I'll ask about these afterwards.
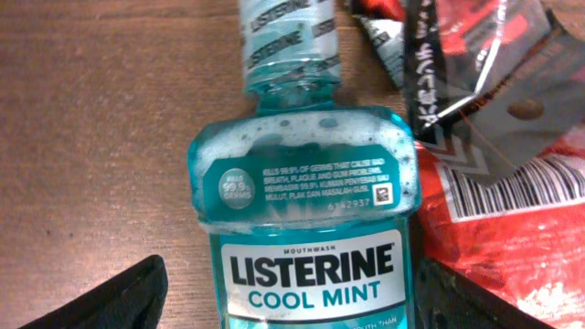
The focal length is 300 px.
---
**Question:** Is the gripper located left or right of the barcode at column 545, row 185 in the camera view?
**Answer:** left

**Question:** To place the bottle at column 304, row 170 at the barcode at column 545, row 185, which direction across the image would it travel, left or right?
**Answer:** right

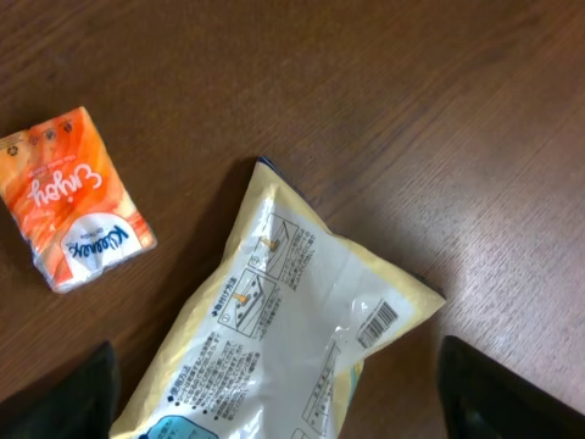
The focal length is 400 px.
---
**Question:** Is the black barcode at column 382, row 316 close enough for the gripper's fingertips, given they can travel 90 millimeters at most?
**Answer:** nope

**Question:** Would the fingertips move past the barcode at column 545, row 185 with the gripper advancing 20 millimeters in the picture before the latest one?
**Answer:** yep

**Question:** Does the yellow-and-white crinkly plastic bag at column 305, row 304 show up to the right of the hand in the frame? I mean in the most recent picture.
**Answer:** yep

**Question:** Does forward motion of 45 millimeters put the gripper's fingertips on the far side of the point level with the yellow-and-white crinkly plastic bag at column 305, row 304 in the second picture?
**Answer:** nope

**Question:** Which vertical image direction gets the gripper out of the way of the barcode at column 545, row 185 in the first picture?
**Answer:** down

